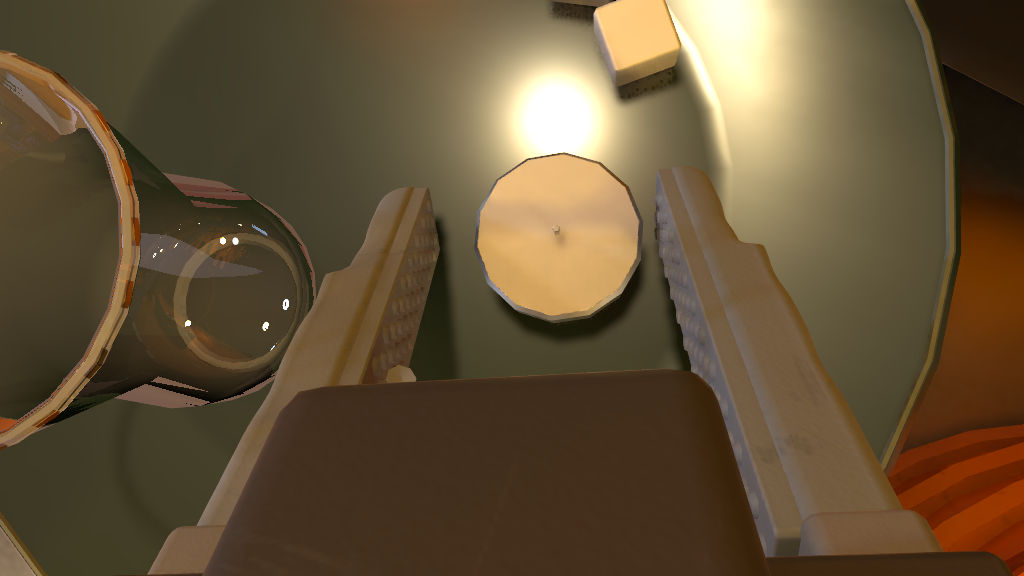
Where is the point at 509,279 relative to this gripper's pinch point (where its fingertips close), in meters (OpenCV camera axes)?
(-0.008, 0.016, -0.009)

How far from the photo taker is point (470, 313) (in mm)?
173

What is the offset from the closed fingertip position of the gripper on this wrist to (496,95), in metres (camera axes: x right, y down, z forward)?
(-0.011, -0.030, 0.011)

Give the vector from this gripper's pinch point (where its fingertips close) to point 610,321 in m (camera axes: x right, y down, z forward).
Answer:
(0.016, 0.026, 0.002)

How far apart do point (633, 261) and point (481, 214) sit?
1.38 inches

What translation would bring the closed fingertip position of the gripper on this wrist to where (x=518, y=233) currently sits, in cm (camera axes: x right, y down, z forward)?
(-0.6, 0.6, -0.8)

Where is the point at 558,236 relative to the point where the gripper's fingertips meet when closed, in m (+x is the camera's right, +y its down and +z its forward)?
(0.003, 0.007, -0.010)

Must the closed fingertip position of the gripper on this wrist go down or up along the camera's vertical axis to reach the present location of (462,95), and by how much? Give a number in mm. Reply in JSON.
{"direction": "up", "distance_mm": 30}

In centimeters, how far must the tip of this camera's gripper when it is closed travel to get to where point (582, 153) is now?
1.9

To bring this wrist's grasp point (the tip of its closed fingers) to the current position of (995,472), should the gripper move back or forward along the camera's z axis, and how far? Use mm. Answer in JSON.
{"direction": "forward", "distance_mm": 50}

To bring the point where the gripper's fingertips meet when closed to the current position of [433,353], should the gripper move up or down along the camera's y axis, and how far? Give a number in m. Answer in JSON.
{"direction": "down", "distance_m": 0.034}

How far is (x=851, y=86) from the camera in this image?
0.16 m

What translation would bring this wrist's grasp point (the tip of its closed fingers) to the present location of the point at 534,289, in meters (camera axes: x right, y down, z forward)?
(-0.002, 0.018, -0.010)

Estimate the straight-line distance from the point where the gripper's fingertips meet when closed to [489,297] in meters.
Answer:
0.03

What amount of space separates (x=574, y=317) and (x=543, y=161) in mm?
35

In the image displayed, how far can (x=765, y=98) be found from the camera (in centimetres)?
16.8

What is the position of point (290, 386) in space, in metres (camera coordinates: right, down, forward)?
(-0.032, 0.014, 0.106)

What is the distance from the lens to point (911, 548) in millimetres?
71

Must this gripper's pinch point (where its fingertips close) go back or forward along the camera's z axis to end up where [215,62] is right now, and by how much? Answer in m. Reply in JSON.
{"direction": "forward", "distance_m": 0.020}

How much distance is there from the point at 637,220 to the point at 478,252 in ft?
0.12
